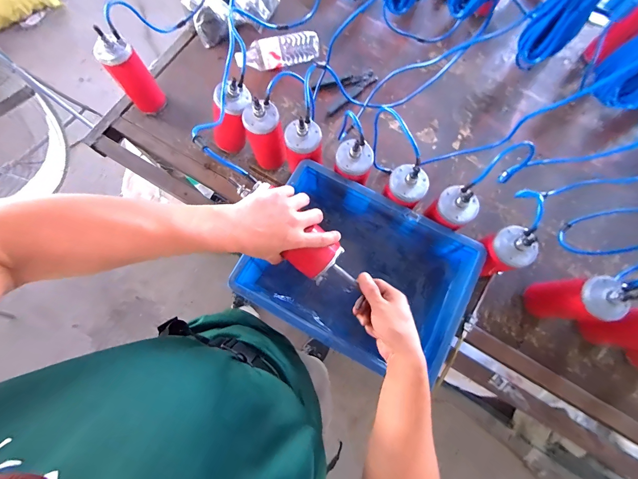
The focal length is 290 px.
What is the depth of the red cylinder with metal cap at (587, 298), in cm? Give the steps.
Edge pixels: (522, 298), (637, 298)
Real size ≈ 22.2 cm
Size in pixels = 637 - 522 = 115 px
Depth = focal length · real size / size in pixels = 290 · 22.2 / 115 = 56.0 cm
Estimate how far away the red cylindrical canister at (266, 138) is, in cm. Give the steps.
Edge pixels: (255, 96), (275, 170)
Real size ≈ 17.5 cm
Size in pixels = √((275 - 255)² + (170 - 96)²) = 77 px
Depth = focal length · real size / size in pixels = 290 · 17.5 / 77 = 65.9 cm
